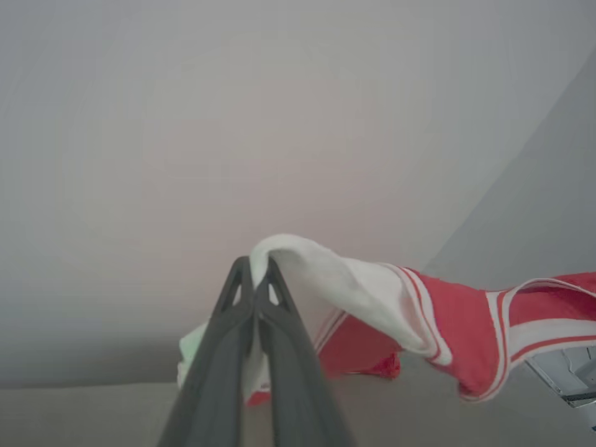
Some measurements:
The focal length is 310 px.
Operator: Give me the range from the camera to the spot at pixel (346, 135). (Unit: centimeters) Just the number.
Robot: 39.6
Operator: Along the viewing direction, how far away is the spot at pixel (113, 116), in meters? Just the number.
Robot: 0.284
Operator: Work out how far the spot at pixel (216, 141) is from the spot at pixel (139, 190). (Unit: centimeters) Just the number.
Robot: 10.7
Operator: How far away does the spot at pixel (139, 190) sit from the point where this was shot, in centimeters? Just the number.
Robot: 33.5
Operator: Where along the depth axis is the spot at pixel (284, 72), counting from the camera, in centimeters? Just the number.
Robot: 32.9
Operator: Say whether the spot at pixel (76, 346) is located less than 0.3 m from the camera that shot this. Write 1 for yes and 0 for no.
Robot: 0
